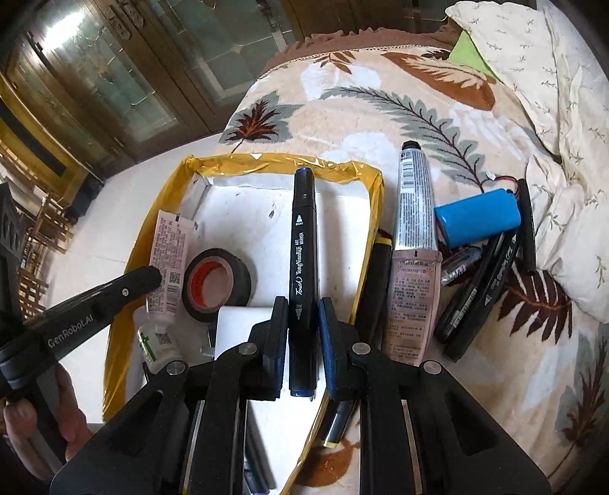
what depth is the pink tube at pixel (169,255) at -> about 17.9 cm
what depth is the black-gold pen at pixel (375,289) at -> about 14.3 cm
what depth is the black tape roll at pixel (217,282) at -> about 18.6 cm
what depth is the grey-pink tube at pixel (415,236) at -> about 15.4 cm
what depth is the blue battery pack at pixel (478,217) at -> about 13.1 cm
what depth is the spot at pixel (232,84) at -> about 86.5 cm
